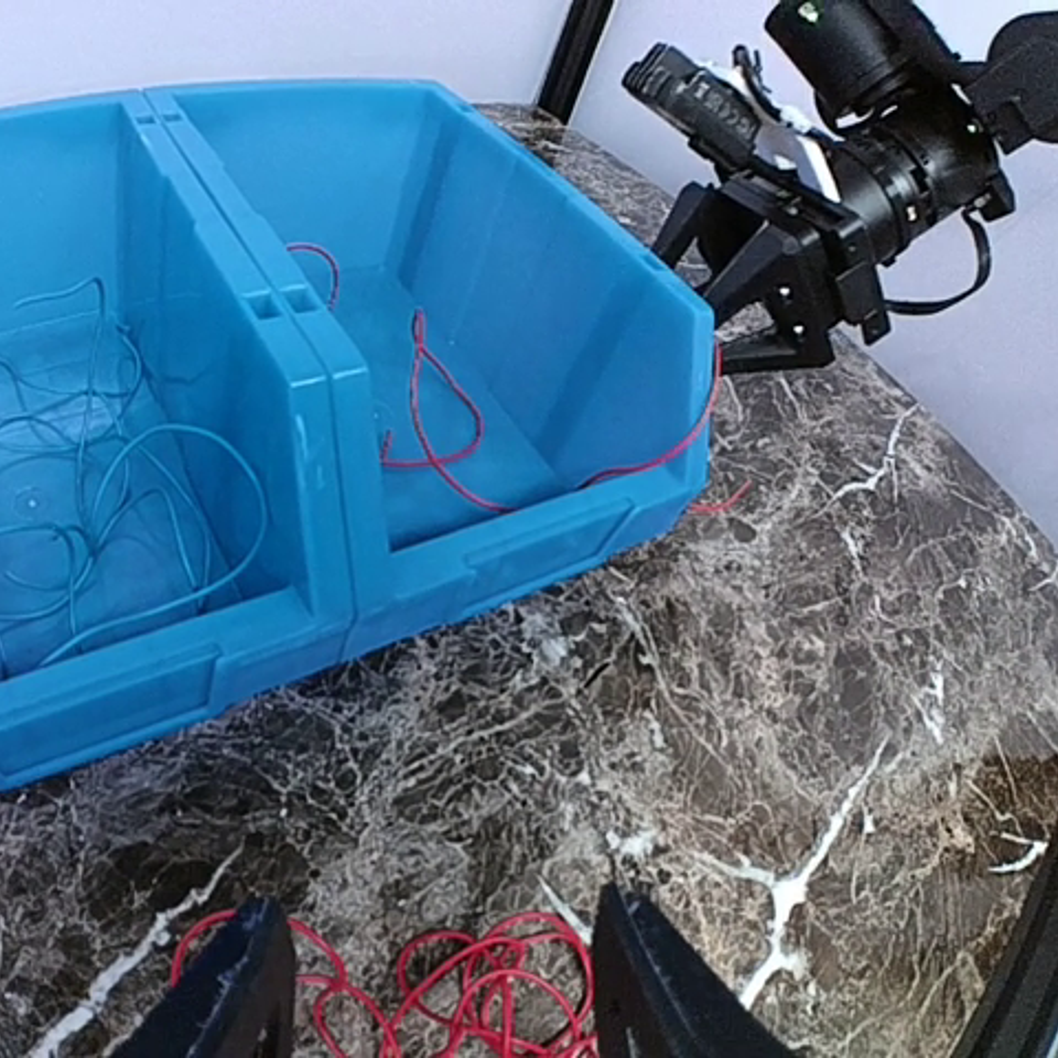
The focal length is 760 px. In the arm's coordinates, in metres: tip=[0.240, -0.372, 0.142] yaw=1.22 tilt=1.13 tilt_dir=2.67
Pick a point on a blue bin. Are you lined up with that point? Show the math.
Blue bin: at (305, 419)
Where the gripper would land if lowered vertically: (330, 1000)
Error right in the image: about -0.027 m
Error up in the image: about 0.119 m
Image right, in the arm's axes = (cos(yaw), sin(yaw)) = (cos(1.22), sin(1.22)) = (0.344, 0.939)
Image up, in the arm's axes = (-sin(yaw), cos(yaw)) = (-0.939, 0.344)
Move = error right * image right + error up * image up = -0.027 * (0.344, 0.939) + 0.119 * (-0.939, 0.344) = (-0.121, 0.016) m
Goal = tip + move = (0.240, -0.372) + (-0.121, 0.016) = (0.119, -0.356) m
Distance to move = sqrt((-0.121)^2 + 0.016^2) = 0.122 m
Lined up (within 0.02 m)? 0.122 >= 0.02, so no
